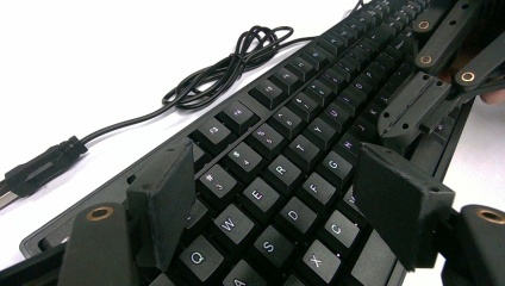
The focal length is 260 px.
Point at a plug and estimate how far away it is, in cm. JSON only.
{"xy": [41, 166], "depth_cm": 12.5}
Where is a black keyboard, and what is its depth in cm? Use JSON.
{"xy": [280, 94], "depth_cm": 16.2}
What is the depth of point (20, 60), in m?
0.172
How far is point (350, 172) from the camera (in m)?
0.139
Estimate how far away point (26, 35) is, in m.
0.187
